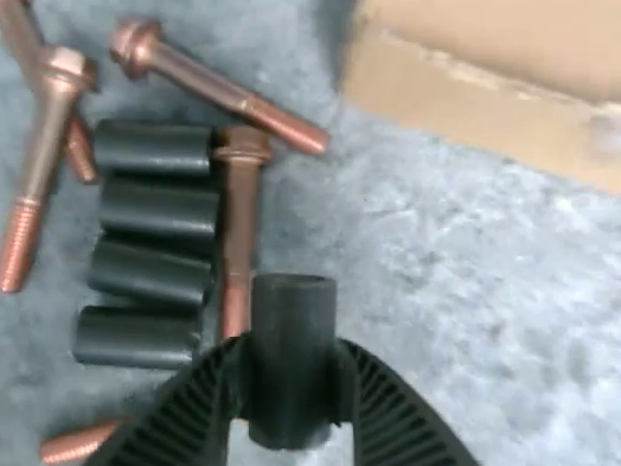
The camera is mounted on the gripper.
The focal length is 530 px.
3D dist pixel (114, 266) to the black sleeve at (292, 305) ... 6.8 centimeters.
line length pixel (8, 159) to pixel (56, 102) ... 2.8 centimeters.
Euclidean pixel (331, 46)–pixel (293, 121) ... 3.3 centimeters.
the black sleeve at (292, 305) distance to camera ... 11.9 centimeters.
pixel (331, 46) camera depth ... 18.5 centimeters.
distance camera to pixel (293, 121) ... 17.3 centimeters.
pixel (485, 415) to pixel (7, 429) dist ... 14.9 centimeters.
